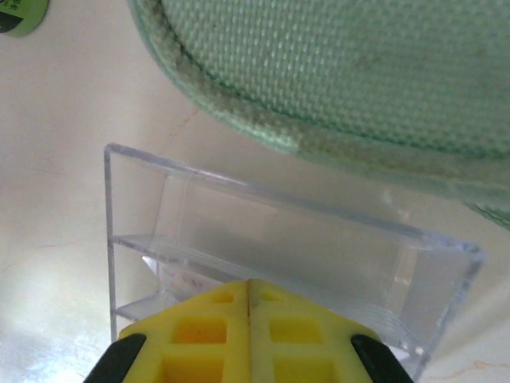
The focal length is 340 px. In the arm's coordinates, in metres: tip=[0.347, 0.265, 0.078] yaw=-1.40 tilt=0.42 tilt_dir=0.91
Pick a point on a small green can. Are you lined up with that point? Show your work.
Small green can: pixel (7, 0)
Going straight down, the gripper lands at: (287, 232)
Gap right in the picture ≈ -0.127 m
Gap up in the picture ≈ 0.104 m
Picture right, in the arm's axes = (cos(yaw), sin(yaw)) = (cos(-1.40), sin(-1.40)) = (0.170, -0.985)
Picture up, in the arm's axes = (-sin(yaw), cos(yaw)) = (0.985, 0.170)
Move = gap right × picture right + gap up × picture up = -0.127 × (0.170, -0.985) + 0.104 × (0.985, 0.170) = (0.081, 0.143) m
New position = tip + move = (0.347, 0.265) + (0.081, 0.143) = (0.428, 0.408) m
Distance to move = √(0.081² + 0.143²) = 0.164 m
Lined up (within 0.02 m)? 0.164 ≥ 0.02, so no
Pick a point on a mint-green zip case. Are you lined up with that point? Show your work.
Mint-green zip case: pixel (339, 69)
Going straight down, the gripper lands at: (287, 232)
Gap right in the picture ≈ 0.023 m
Gap up in the picture ≈ 0.057 m
Picture right, in the arm's axes = (cos(yaw), sin(yaw)) = (cos(-1.40), sin(-1.40)) = (0.170, -0.985)
Picture up, in the arm's axes = (-sin(yaw), cos(yaw)) = (0.985, 0.170)
Move = gap right × picture right + gap up × picture up = 0.023 × (0.170, -0.985) + 0.057 × (0.985, 0.170) = (0.060, -0.013) m
New position = tip + move = (0.347, 0.265) + (0.060, -0.013) = (0.407, 0.252) m
Distance to move = √(0.060² + (-0.013)²) = 0.061 m
Lined up (within 0.02 m)? 0.061 ≥ 0.02, so no
